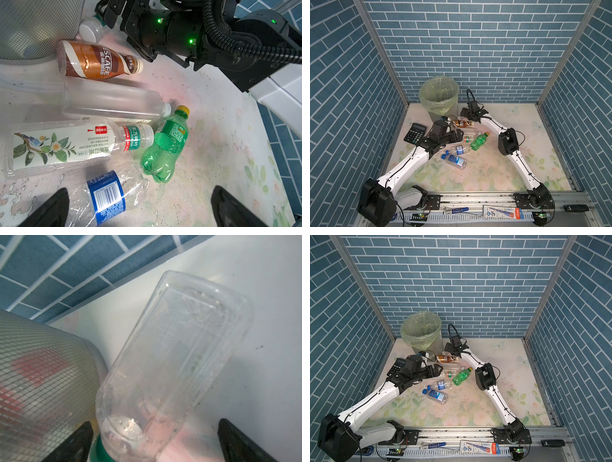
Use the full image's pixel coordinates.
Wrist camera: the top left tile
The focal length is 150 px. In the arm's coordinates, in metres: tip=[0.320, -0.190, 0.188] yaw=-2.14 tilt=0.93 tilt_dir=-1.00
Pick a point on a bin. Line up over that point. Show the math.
Bin: at (4, 11)
Going straight down, the gripper lands at: (85, 177)
Offset right in the picture ≈ -0.117 m
Offset up in the picture ≈ 0.159 m
Picture right, in the arm's axes = (cos(yaw), sin(yaw)) = (cos(-2.14), sin(-2.14)) = (-0.539, -0.842)
Picture up, in the arm's axes = (-sin(yaw), cos(yaw)) = (0.842, -0.539)
Move = offset right × picture right + offset up × picture up = -0.117 × (-0.539, -0.842) + 0.159 × (0.842, -0.539) = (0.197, 0.013) m
Goal = tip + move = (0.320, -0.190) + (0.197, 0.013) = (0.517, -0.177) m
Length of the move = √(0.197² + 0.013²) = 0.197 m
Lined up already (within 0.02 m)? 0.197 ≥ 0.02, so no
